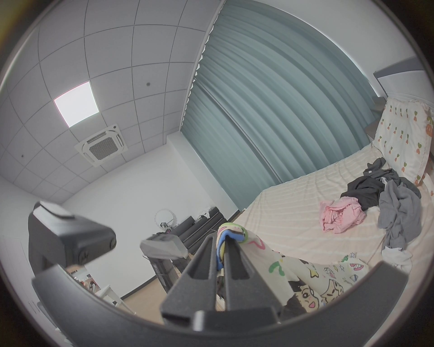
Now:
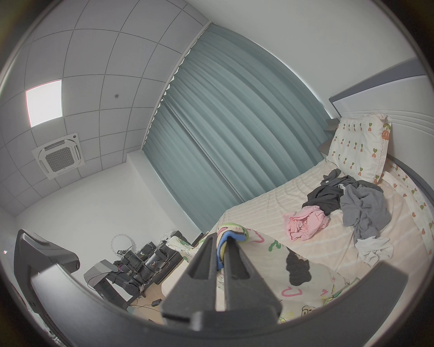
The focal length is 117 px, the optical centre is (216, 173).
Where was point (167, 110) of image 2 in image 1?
[201, 90]
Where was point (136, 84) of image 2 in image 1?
[165, 69]
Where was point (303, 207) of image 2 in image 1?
[341, 196]
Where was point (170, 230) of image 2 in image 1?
[208, 206]
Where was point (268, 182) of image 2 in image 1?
[308, 163]
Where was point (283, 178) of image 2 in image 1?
[325, 159]
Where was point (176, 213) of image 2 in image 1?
[214, 190]
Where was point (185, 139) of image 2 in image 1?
[221, 117]
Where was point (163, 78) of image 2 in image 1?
[191, 58]
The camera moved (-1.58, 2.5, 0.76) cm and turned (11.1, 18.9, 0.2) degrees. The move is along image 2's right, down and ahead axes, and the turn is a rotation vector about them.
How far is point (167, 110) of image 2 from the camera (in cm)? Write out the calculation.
Same point in image 1: (201, 90)
Lens distortion: too large to triangulate
Depth: about 204.7 cm
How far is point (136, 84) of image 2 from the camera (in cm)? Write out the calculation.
Same point in image 1: (165, 69)
Lens distortion: too large to triangulate
Depth: about 139.2 cm
